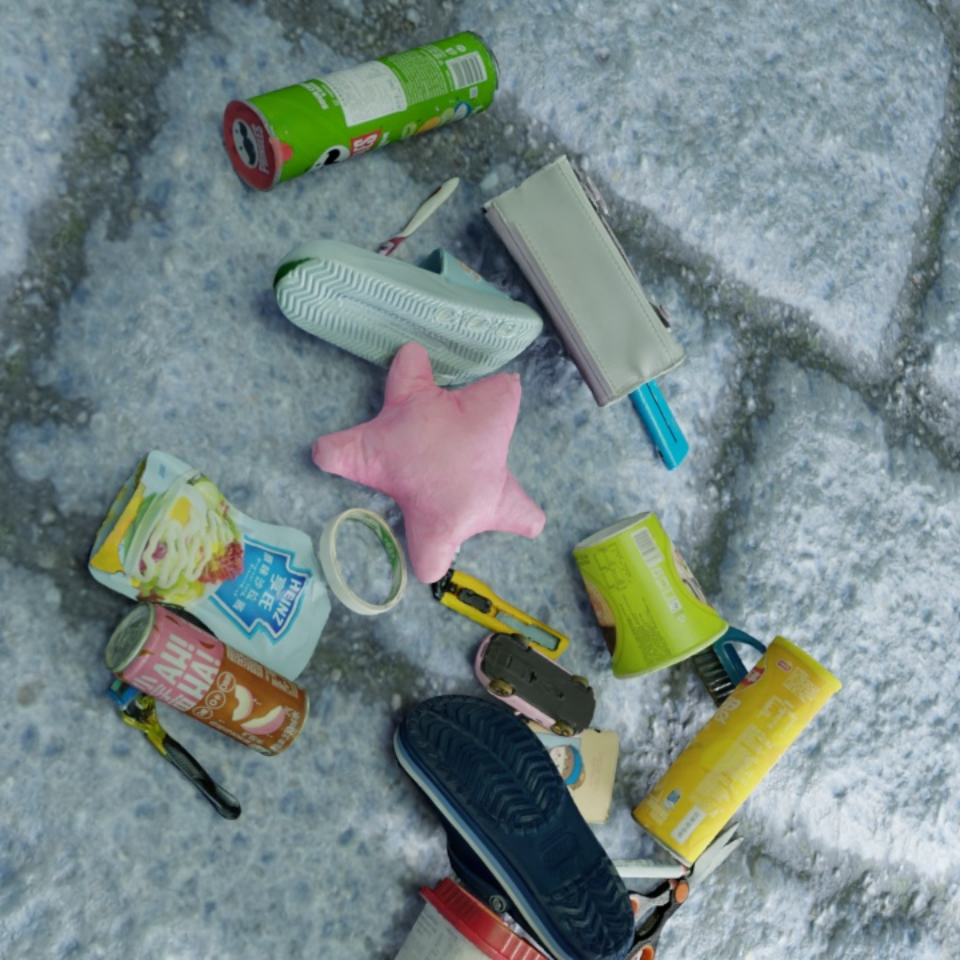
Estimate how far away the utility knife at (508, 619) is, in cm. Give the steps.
Edge pixels: (439, 580), (565, 650)
Actual span parallel to the image plane ≈ 12.4 cm
Apparent span = √((565 − 439)² + (650 − 580)²) = 144 px
Focal length ≈ 1220 px
Distance = focal length × actual span / apparent span = 1220 × 12.4 / 144 = 105.1 cm
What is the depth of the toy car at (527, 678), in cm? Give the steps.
Edge pixels: (479, 645), (591, 721)
Actual span parallel to the image plane ≈ 11.6 cm
Apparent span = √((591 − 479)² + (721 − 645)²) = 135 px
Distance = focal length × actual span / apparent span = 1220 × 11.6 / 135 = 104.8 cm
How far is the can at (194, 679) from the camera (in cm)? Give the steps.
Edge pixels: (115, 628), (297, 736)
Actual span parallel to the image plane ≈ 15.3 cm
Apparent span = √((297 − 115)² + (736 − 628)²) = 212 px
Distance = focal length × actual span / apparent span = 1220 × 15.3 / 212 = 88.0 cm
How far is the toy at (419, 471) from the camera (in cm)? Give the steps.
Edge pixels: (390, 363), (542, 532)
Actual span parallel to the image plane ≈ 18.4 cm
Apparent span = √((542 − 390)² + (532 − 363)²) = 227 px
Distance = focal length × actual span / apparent span = 1220 × 18.4 / 227 = 98.9 cm
